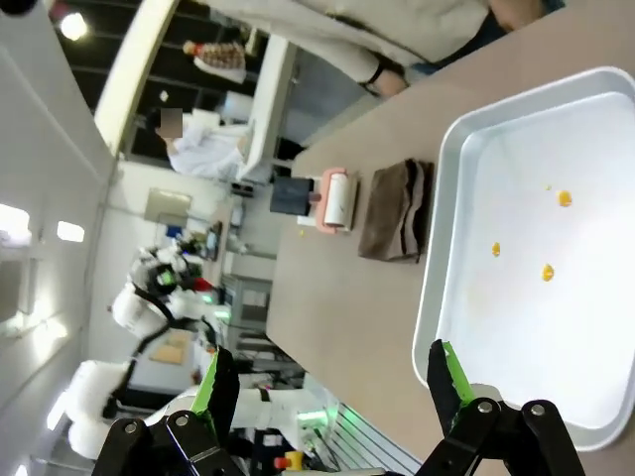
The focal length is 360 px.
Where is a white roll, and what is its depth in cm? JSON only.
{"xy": [338, 190], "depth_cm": 71.1}
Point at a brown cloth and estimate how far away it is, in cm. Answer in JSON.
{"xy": [393, 232], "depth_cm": 58.1}
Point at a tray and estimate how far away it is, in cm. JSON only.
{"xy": [554, 339], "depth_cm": 29.6}
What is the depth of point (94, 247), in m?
5.028
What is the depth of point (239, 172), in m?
2.184
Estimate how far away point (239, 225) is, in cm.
563.5
